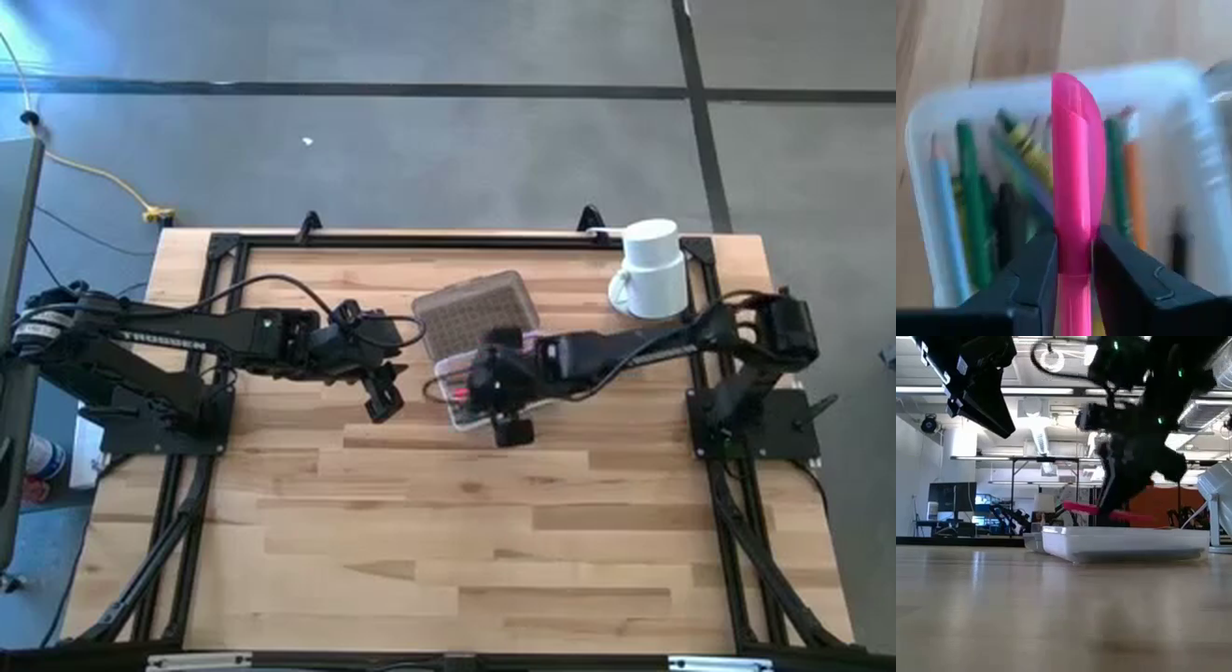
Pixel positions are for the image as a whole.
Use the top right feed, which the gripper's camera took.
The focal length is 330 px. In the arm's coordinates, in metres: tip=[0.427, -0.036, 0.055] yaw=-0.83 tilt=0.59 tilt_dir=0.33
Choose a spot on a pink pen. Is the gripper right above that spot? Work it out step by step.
Pink pen: pixel (1073, 151)
Spot straight below the gripper: (1073, 236)
Error right in the picture ≈ -0.005 m
Error up in the picture ≈ 0.026 m
Picture right, in the arm's axes = (cos(yaw), sin(yaw)) = (cos(-0.83), sin(-0.83)) = (0.675, -0.738)
Picture up, in the arm's axes = (-sin(yaw), cos(yaw)) = (0.738, 0.675)
Move = error right × picture right + error up × picture up = -0.005 × (0.675, -0.738) + 0.026 × (0.738, 0.675) = (0.016, 0.021) m
Target = tip + move = (0.427, -0.036) + (0.016, 0.021) = (0.443, -0.015) m
Length of the move = √(0.016² + 0.021²) = 0.026 m
Lined up (within 0.02 m)? 0.026 ≥ 0.02, so no
